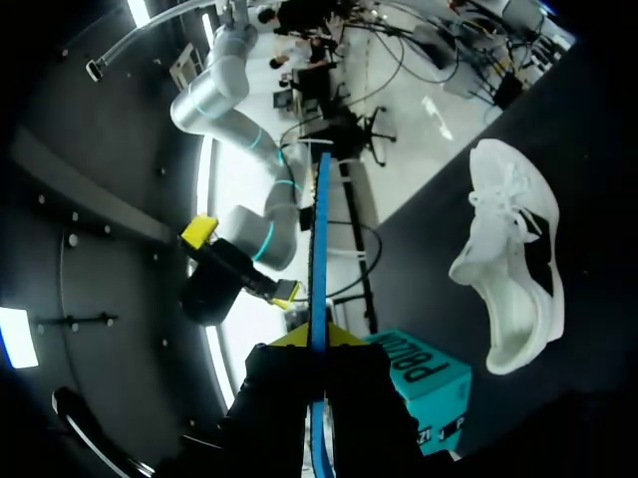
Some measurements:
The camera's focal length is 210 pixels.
Give me the depth of pixel [162, 107]. Report lengths in metres. Round it. Number only. Answer: 2.6
Tell me the distance between pixel [162, 107] and pixel [174, 171]. Report lengths in metres. Round it. Number only. Answer: 1.6
Pixel [293, 98] — depth? Report lengths in metres. Round it. Number only. Answer: 3.5
Is pixel [460, 206] or is pixel [375, 184] the farther one from the camera? Answer: pixel [375, 184]
In this picture, how far from the camera is pixel [174, 171]? Report lengths in metres. Round it. Number only. Answer: 3.0
Compute the norm of the vector from pixel [460, 206] to pixel [293, 98]. Report lengths in metres. Round it. Number only. Answer: 4.4
Please identify which of pixel [426, 130] and pixel [436, 191] is nearest the camera. Answer: pixel [436, 191]
